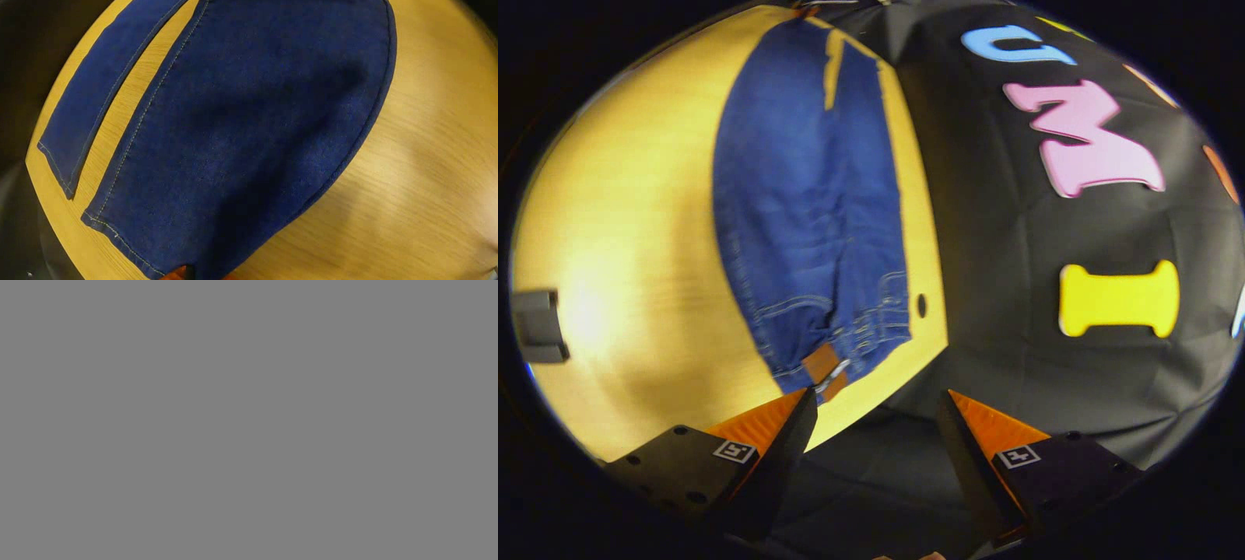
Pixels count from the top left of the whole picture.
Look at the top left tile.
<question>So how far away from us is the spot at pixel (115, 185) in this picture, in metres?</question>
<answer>0.197 m</answer>
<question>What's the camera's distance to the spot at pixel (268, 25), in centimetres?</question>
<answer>17.9 cm</answer>
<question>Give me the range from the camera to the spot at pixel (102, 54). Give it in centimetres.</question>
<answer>28.4 cm</answer>
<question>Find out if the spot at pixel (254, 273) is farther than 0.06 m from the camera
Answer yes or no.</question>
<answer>yes</answer>
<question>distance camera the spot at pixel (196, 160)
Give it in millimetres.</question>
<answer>168 mm</answer>
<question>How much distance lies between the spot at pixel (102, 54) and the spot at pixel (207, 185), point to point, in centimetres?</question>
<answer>31.6 cm</answer>
